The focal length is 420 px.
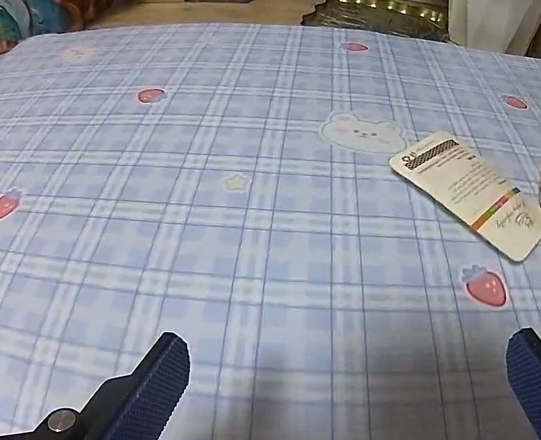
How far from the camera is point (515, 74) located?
1.340 ft

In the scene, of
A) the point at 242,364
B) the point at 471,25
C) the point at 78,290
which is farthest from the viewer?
the point at 471,25

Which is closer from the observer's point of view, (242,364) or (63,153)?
(242,364)

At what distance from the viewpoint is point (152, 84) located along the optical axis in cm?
36.6

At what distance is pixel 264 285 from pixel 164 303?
0.176 feet

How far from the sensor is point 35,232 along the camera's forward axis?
24.1cm

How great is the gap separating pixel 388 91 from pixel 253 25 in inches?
8.20

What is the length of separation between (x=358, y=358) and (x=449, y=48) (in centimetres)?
41.8

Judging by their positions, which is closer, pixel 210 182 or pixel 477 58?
pixel 210 182

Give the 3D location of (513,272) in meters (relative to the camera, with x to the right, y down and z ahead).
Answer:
(0.143, 0.032, 0.214)

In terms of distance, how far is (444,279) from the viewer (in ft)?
0.70

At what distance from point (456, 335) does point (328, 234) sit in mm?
92

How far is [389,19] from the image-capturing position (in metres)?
0.58

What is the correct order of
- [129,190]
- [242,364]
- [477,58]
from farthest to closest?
[477,58] → [129,190] → [242,364]

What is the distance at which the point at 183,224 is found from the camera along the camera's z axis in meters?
0.24

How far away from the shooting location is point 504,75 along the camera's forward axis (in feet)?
1.32

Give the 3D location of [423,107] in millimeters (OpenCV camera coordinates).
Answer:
(133, -100, 339)

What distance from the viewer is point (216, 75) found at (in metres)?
0.38

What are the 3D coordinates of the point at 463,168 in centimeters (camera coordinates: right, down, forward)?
(12.9, -3.5, 25.7)

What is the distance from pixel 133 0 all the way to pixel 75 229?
0.61 metres

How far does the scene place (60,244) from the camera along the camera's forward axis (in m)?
0.23

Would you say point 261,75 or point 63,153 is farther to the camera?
point 261,75

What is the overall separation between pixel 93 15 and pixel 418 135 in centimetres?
58.8
